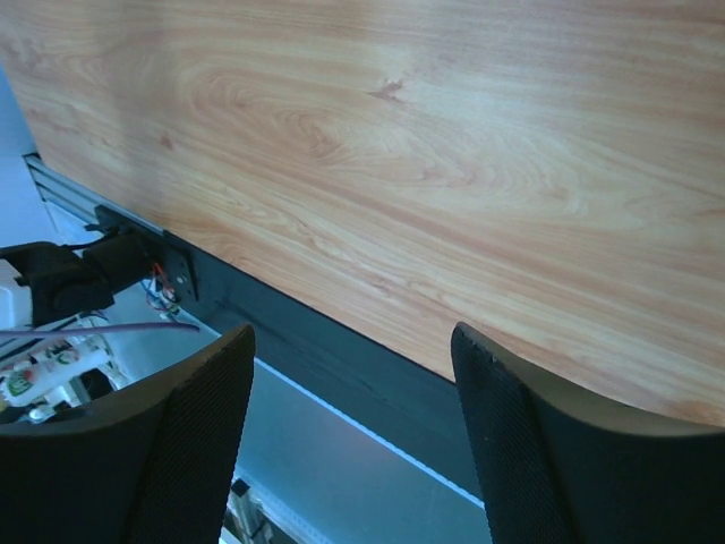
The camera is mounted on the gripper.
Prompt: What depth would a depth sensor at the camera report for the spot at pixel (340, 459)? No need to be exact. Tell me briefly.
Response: It's 51 centimetres away.

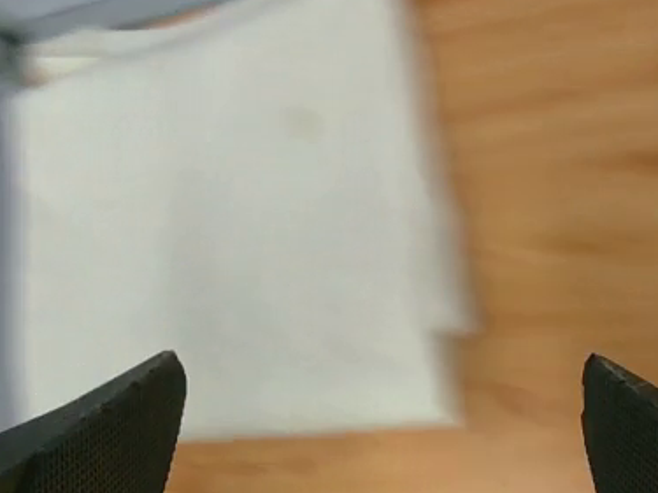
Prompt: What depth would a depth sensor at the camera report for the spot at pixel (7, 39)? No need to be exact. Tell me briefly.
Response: It's 50 centimetres away.

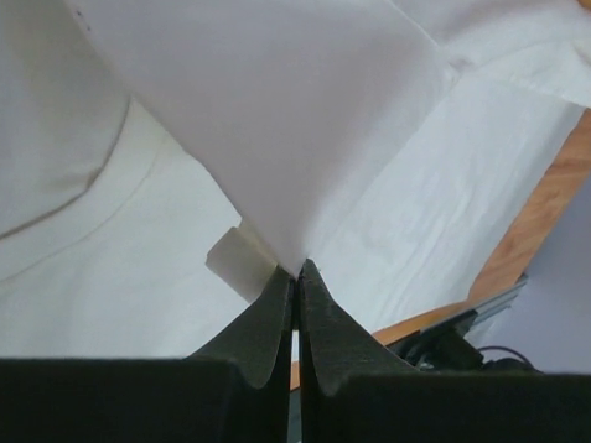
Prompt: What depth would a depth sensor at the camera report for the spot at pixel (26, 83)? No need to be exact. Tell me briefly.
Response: It's 18 centimetres away.

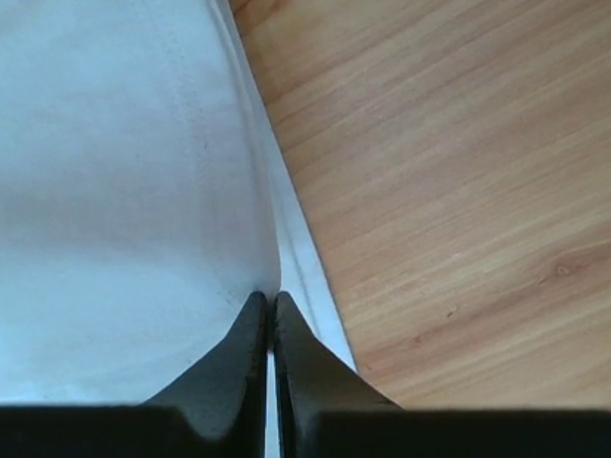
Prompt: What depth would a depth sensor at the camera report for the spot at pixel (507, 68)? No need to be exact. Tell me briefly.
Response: It's 17 centimetres away.

